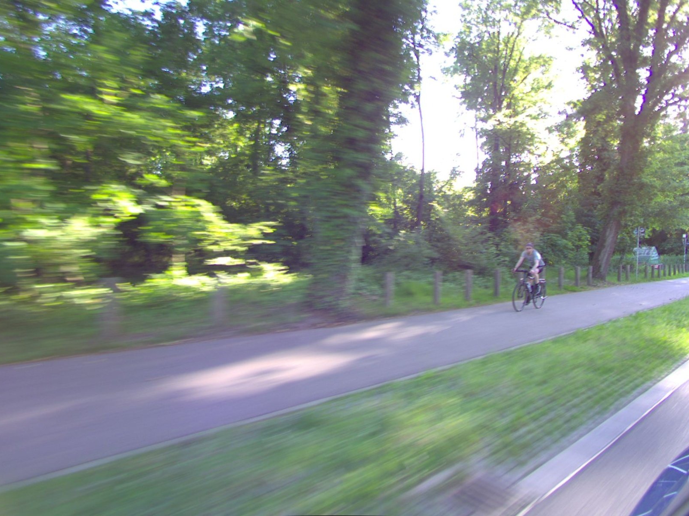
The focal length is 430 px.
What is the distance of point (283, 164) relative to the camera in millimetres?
17210

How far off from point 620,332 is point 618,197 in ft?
46.6

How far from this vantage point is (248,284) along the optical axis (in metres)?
8.98

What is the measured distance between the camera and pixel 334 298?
806 cm

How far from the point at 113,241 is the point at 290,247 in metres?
7.56

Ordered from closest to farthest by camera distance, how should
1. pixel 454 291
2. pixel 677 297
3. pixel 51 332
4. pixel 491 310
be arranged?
1. pixel 51 332
2. pixel 491 310
3. pixel 454 291
4. pixel 677 297

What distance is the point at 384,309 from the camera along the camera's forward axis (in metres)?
8.95

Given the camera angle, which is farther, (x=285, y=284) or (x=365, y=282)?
(x=365, y=282)

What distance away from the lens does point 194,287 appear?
8321 millimetres

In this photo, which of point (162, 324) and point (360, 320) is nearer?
point (162, 324)

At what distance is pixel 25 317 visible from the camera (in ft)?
19.8

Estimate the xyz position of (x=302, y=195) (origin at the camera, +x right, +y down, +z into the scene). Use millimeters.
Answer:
(-958, -1348, 9583)

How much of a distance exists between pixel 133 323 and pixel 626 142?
2123cm

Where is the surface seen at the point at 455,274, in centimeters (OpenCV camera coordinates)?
(406, 60, 1573)

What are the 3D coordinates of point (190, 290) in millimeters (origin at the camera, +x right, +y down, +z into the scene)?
(-2949, 601, 8119)

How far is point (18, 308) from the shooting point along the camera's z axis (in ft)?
20.1

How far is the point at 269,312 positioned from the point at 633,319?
25.6 ft

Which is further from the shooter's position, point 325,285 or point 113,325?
point 325,285

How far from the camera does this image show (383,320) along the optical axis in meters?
8.31

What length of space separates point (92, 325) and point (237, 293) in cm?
283

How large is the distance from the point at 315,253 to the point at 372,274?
224 inches

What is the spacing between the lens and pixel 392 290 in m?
11.3

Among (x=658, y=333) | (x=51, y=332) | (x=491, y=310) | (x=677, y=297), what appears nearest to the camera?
(x=51, y=332)
